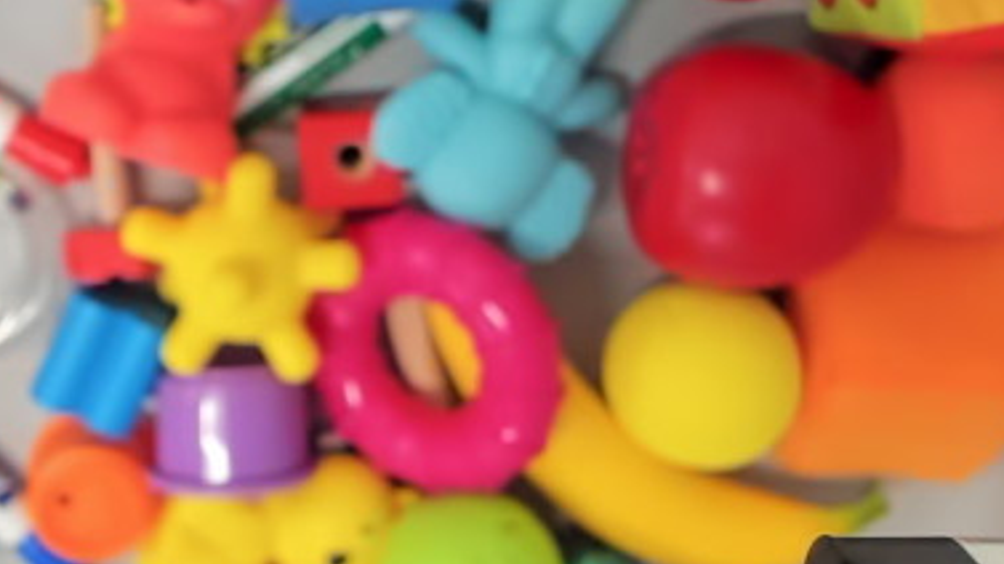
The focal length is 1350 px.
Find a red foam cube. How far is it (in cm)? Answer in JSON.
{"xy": [344, 176], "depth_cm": 42.5}
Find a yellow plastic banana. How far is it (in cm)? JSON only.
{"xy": [675, 517], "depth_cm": 45.4}
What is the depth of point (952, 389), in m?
0.43
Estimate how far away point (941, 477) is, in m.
0.47
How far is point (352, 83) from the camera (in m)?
0.45
